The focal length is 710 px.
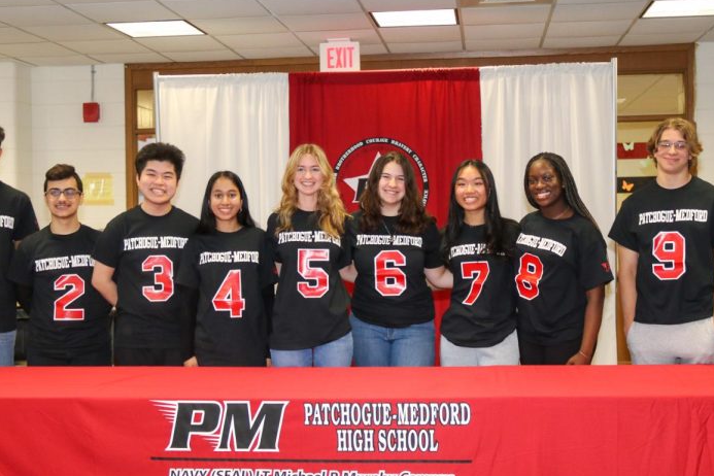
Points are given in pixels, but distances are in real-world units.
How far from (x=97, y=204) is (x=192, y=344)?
214 inches

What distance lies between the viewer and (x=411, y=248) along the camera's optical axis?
3.11 m

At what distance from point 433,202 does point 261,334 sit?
191 centimetres

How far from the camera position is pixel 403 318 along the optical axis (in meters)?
3.09

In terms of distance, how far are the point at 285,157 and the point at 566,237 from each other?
227cm

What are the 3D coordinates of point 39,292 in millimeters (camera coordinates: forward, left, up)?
(3162, 1388, -236)

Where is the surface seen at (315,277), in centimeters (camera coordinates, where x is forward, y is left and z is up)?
(301, 17, -17)

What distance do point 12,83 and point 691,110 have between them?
7.12 m

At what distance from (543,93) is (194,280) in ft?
8.50

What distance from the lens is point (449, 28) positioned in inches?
252

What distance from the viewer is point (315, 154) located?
3.17 meters

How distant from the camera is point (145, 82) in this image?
7.91 metres

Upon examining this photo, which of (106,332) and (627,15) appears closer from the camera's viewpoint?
(106,332)

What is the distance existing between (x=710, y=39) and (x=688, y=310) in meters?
5.07

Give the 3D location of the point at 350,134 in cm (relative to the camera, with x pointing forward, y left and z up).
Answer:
(464, 4, 68)

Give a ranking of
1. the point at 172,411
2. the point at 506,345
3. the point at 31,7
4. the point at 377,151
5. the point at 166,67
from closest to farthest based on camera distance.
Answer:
the point at 172,411 → the point at 506,345 → the point at 377,151 → the point at 31,7 → the point at 166,67

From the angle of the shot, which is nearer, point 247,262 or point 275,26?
point 247,262

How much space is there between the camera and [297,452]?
201cm

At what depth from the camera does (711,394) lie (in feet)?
6.36

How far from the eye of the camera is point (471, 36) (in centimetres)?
671

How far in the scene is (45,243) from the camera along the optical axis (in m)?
3.18

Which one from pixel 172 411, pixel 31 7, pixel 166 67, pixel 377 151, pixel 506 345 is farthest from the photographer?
pixel 166 67

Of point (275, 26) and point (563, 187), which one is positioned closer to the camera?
point (563, 187)
